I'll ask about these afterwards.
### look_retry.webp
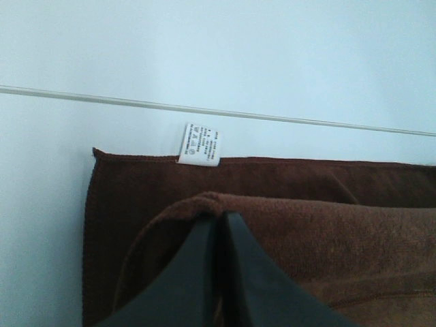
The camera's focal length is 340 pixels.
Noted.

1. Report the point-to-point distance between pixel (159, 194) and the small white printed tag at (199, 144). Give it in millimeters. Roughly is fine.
about 47 millimeters
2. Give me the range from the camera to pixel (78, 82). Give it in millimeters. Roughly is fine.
about 215 millimeters
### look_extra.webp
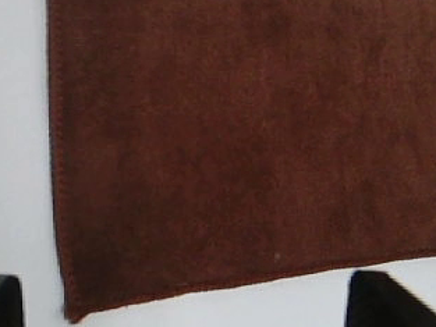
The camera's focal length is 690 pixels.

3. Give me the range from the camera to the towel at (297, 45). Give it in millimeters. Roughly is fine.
about 301 millimeters
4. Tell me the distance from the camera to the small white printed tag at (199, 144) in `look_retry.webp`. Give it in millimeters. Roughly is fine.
about 232 millimeters
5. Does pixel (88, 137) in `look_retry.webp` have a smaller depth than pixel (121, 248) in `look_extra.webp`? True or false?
true
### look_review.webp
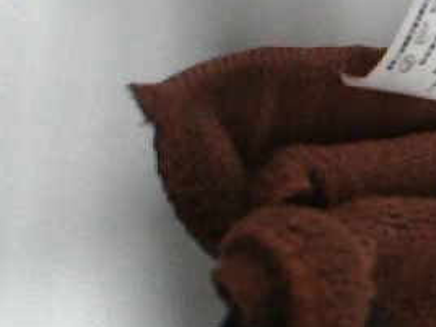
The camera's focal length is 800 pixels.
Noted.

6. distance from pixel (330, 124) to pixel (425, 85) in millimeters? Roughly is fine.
about 23 millimeters
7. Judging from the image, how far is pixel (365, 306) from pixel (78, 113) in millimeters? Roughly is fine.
about 114 millimeters
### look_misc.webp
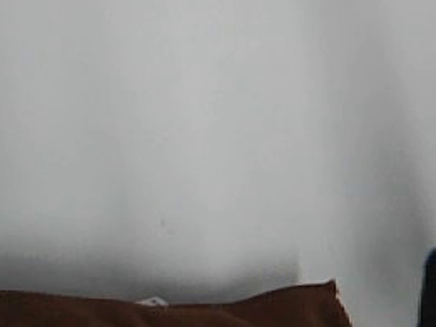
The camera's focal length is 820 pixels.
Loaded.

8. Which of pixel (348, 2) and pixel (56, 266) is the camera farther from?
pixel (348, 2)
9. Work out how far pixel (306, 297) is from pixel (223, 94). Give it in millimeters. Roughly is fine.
about 96 millimeters
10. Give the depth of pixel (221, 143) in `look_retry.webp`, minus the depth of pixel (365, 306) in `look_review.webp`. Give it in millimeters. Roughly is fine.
136 millimeters
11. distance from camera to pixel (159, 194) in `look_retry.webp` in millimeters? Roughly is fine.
about 205 millimeters
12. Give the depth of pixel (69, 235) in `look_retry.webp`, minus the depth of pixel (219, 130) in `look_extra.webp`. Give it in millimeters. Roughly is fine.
-95 millimeters
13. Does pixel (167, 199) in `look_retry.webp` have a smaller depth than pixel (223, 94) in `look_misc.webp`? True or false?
true
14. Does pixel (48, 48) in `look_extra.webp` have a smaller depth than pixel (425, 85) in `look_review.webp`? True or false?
false
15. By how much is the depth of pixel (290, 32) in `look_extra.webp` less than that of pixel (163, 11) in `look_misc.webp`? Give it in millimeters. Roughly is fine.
55 millimeters
